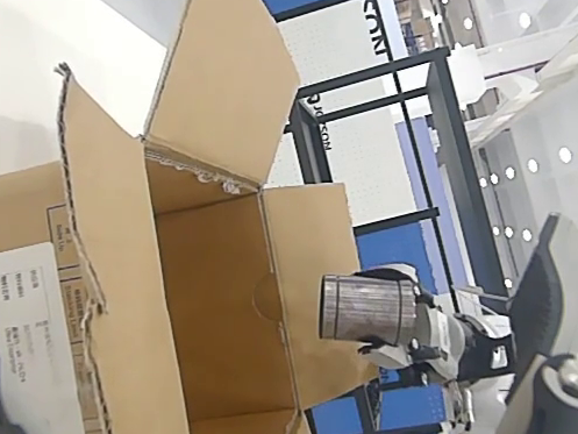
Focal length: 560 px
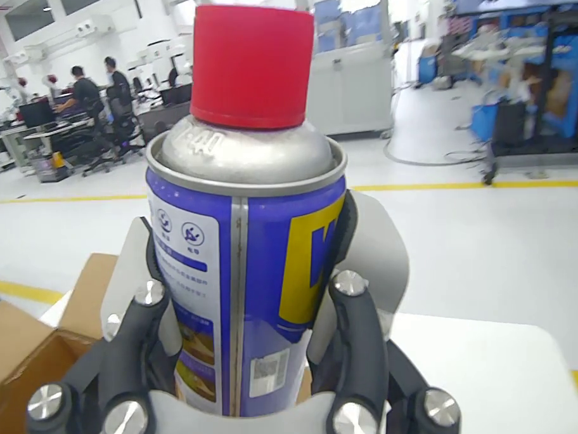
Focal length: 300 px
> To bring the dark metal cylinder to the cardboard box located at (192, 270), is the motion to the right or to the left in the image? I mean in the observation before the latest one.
left
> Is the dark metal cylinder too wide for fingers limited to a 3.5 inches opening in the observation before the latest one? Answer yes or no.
no
